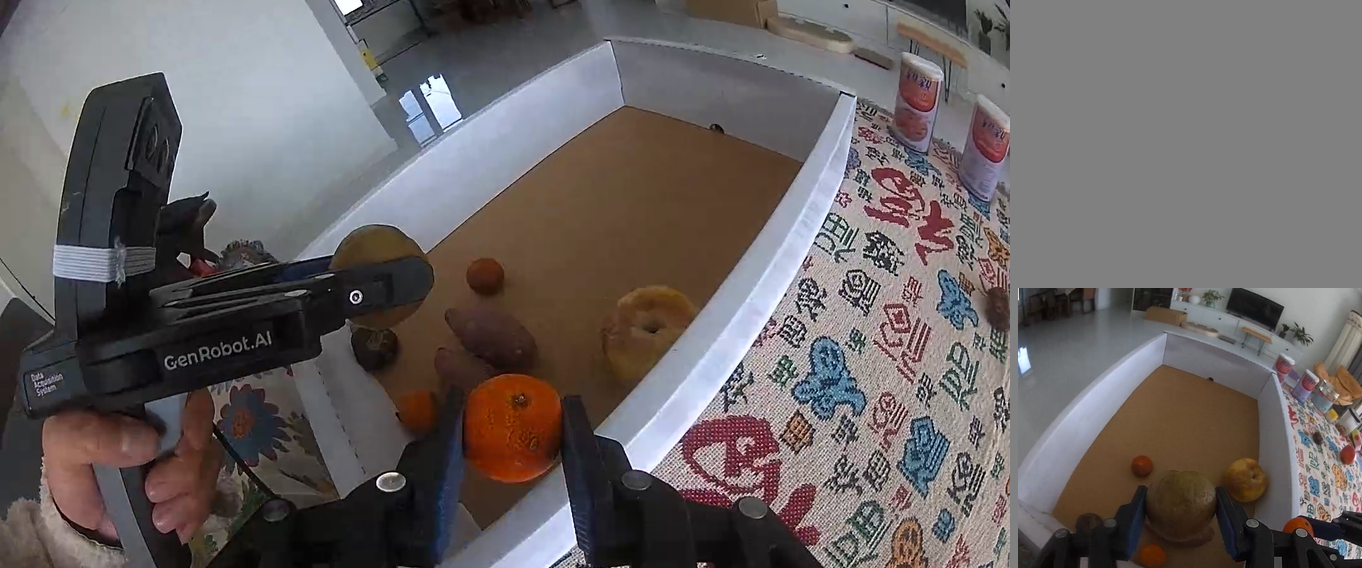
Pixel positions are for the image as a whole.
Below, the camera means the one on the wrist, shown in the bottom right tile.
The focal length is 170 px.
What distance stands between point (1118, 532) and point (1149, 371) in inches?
15.10

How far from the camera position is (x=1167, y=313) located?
7.528 feet

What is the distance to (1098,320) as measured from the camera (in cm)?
226.8

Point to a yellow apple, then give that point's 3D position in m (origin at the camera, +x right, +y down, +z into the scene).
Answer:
(1246, 480), at (0.078, 0.070, 0.217)

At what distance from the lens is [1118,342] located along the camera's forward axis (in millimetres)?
1717

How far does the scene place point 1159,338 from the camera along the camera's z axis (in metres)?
0.359

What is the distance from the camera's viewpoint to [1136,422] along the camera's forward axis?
30.0 cm

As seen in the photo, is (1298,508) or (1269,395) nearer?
(1298,508)

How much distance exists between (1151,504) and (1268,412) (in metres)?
0.331

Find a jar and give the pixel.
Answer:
(1325,395)

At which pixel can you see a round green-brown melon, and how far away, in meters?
(1180, 505), 0.084 meters

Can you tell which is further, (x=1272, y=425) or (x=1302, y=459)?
(x=1302, y=459)

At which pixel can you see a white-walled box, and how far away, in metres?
(1276,428), 0.280 metres

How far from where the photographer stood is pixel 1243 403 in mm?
422

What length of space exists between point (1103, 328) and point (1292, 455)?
9.176ft

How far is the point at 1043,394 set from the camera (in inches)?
39.11

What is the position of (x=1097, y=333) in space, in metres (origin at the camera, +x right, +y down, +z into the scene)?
(-1.226, -1.335, 1.857)

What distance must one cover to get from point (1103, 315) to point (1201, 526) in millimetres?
3724

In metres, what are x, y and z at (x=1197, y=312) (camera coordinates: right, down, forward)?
(0.155, -1.953, 2.412)

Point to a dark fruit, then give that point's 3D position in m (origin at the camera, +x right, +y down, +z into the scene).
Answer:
(1317, 438), at (0.387, 0.018, 0.413)

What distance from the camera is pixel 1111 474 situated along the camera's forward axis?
0.226 metres

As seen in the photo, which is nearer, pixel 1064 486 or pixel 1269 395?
pixel 1064 486

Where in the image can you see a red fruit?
(1348,454)
